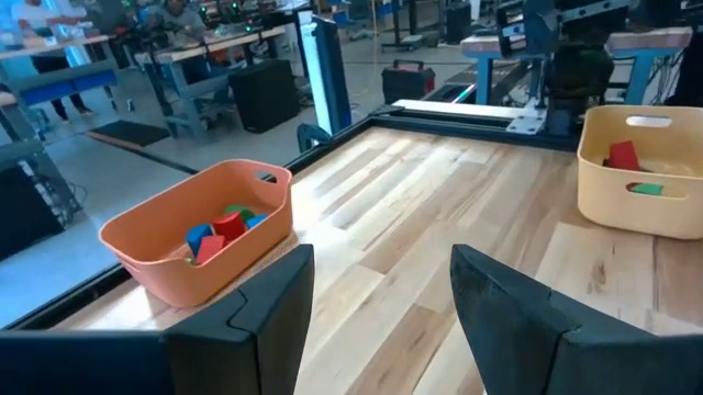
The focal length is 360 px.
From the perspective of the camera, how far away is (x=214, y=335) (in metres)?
0.06

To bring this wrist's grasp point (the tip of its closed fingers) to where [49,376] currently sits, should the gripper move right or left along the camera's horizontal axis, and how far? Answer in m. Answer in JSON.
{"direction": "left", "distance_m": 0.041}

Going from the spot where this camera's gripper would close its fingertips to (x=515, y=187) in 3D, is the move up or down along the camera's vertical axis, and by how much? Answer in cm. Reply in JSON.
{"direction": "up", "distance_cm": 3.8}

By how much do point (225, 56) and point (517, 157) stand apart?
379.2 cm

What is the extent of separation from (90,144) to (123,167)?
3.946 ft

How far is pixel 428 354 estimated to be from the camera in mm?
294

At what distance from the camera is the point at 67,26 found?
11.146 feet

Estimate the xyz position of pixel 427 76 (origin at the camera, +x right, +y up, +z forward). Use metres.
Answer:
(0.674, 1.138, 3.238)

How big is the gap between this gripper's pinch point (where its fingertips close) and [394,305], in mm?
250

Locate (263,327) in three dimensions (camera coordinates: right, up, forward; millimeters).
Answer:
(-16, -22, 62)

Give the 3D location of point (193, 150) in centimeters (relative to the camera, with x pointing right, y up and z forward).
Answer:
(-152.8, 47.9, 338.9)

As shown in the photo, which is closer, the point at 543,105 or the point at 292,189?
the point at 292,189

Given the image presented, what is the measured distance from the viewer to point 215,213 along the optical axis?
1.665 feet

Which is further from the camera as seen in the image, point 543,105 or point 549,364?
point 543,105

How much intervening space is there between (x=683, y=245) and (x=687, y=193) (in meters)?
0.06

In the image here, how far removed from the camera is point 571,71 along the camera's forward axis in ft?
1.69

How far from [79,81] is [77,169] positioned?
3.131ft

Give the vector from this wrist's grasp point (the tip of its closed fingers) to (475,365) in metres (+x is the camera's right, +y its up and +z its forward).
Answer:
(0.086, -0.111, 0.170)

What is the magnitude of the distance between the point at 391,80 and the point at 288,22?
1.66 m

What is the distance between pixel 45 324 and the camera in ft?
1.25

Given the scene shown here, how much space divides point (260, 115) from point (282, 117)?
27.1 cm

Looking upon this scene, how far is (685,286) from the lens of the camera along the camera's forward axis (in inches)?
12.37

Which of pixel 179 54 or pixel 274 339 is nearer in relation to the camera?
pixel 274 339

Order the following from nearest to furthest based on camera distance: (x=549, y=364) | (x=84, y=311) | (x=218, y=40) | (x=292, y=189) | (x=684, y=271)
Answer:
(x=549, y=364) < (x=684, y=271) < (x=84, y=311) < (x=292, y=189) < (x=218, y=40)

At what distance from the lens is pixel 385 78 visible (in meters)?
3.47

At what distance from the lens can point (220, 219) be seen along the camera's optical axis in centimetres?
46.5

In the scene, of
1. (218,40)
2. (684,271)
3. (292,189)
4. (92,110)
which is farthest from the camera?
(92,110)
